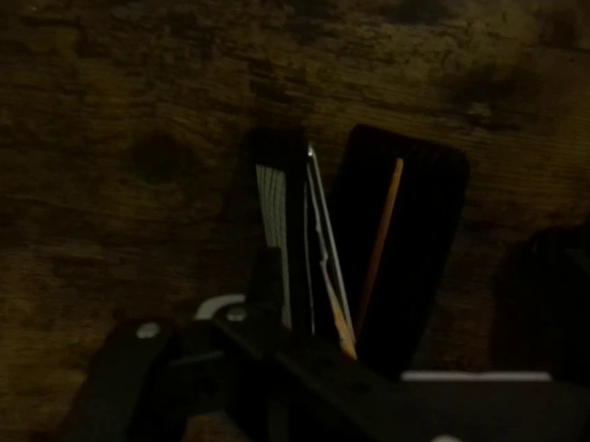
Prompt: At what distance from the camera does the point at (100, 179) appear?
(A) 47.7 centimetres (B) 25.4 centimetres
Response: (B)

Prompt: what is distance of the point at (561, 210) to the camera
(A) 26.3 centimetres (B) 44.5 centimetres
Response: (A)

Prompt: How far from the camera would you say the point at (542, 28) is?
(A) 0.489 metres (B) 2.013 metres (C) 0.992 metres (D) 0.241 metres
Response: (D)

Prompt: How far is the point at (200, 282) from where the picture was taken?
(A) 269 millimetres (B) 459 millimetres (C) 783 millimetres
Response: (A)

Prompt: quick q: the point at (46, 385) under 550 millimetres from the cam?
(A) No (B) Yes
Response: (B)

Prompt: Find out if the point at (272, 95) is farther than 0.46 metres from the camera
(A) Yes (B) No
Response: (B)

